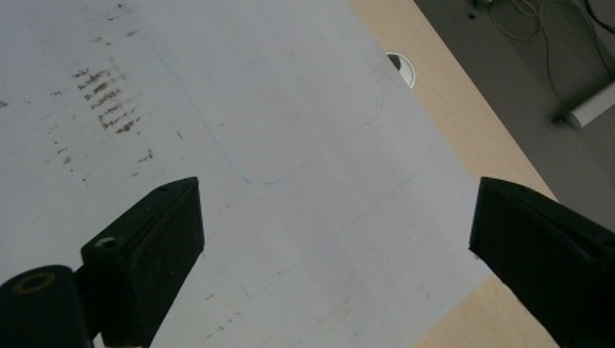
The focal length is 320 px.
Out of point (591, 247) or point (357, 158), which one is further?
point (357, 158)

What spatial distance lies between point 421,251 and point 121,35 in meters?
0.360

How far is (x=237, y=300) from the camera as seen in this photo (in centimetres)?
27.6

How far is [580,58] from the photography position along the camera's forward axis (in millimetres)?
1247

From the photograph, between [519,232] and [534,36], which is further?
[534,36]

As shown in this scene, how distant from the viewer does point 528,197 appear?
0.081 m

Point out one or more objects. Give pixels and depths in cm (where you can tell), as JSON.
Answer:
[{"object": "round cable port", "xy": [401, 68]}, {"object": "sheet", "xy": [289, 145], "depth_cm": 30.8}]

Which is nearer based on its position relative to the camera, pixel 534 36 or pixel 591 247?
pixel 591 247

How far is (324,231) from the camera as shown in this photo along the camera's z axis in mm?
299

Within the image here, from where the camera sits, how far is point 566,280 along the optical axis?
6.7 cm

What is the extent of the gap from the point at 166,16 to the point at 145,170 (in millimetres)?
156

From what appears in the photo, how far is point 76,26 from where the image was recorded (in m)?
0.296

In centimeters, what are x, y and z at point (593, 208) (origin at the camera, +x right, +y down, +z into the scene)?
(104.2, 12.5, 113.6)

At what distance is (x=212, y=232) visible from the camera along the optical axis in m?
0.282

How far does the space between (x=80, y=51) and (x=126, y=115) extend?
0.250 ft

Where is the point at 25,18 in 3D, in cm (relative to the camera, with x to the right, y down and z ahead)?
(-26.0, -14.4, 29.0)

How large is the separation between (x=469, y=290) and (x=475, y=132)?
0.178 metres

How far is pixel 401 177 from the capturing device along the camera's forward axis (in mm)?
321
